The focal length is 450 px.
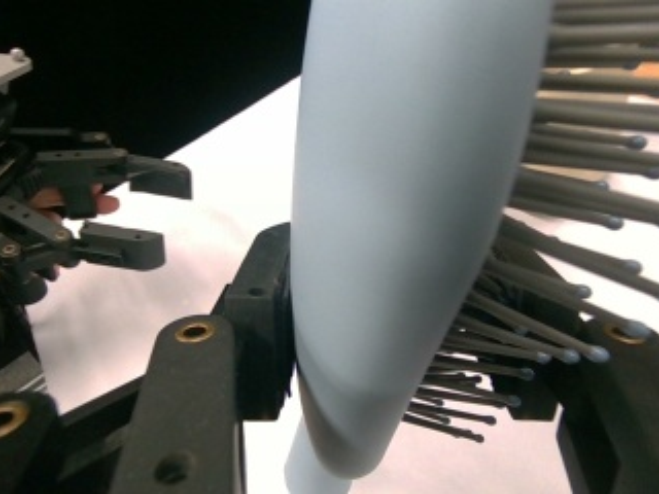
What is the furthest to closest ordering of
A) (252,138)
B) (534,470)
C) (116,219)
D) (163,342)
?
(252,138), (116,219), (534,470), (163,342)

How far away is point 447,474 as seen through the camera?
0.215 metres

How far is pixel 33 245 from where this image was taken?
0.753ft

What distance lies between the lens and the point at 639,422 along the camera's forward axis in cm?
5.4

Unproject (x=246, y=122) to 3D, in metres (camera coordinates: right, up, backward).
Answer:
(-0.097, 0.146, -0.529)

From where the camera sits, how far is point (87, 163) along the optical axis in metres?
0.276

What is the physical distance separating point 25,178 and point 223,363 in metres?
0.259

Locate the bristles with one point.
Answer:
[622, 155]

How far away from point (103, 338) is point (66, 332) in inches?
1.63

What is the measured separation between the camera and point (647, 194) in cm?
29.3

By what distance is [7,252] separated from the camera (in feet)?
0.720

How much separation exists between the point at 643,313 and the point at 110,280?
0.395 meters

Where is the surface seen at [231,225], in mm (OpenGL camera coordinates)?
(-86, 19, -400)

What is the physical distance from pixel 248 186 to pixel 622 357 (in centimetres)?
39.8

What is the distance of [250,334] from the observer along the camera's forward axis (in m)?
0.078

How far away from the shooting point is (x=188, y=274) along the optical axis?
0.372 meters

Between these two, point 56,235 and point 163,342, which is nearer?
point 163,342

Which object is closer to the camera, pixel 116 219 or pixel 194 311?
pixel 194 311
